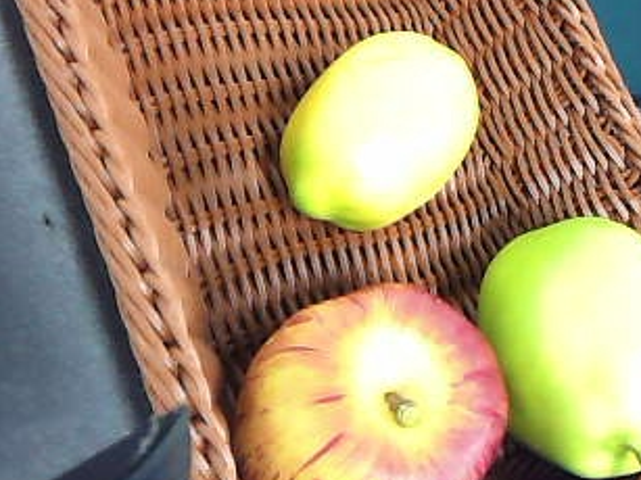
[request] Between the red apple located at x=370, y=416 and the lemon located at x=383, y=128, which is nearer the lens?
[reply] the red apple
[request] Tell me if the green pear located at x=591, y=339 is nearer to the camera than 6.1 inches. (yes/no)
[reply] no
[request] What is the distance between the camera and the basket located at x=78, y=57? Roughly is fine.
[reply] roughly 11 inches
[request] Which is farther from the spot the photo was taken from, the spot at pixel x=180, y=293 or the spot at pixel x=232, y=172?
[reply] the spot at pixel x=232, y=172
